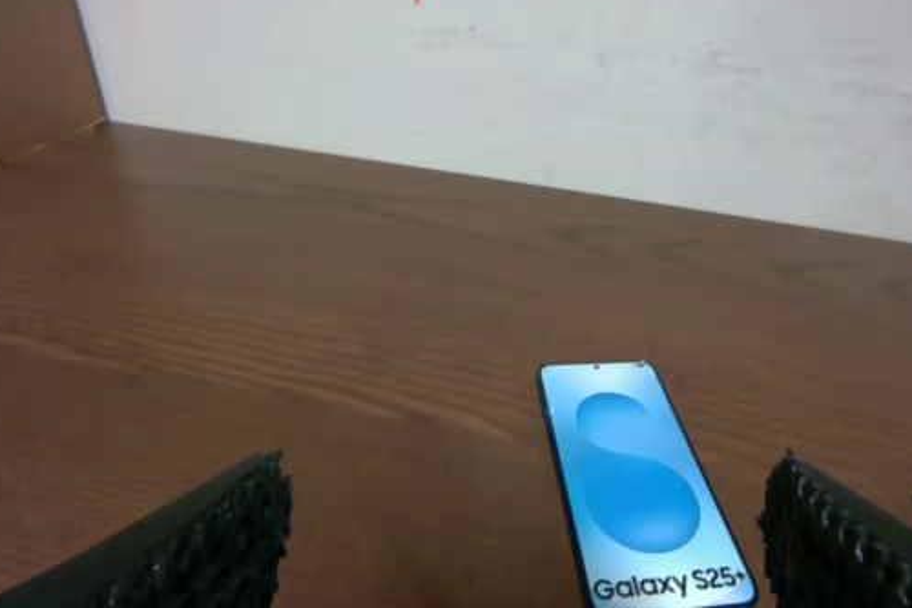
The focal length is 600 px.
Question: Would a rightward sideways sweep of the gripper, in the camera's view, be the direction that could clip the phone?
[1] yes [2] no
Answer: 1

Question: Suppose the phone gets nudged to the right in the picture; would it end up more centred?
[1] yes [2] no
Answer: 2

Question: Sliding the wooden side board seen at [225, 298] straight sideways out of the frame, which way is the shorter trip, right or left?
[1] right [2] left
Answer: 2

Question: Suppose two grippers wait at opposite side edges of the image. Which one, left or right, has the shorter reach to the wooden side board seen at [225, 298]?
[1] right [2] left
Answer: 2

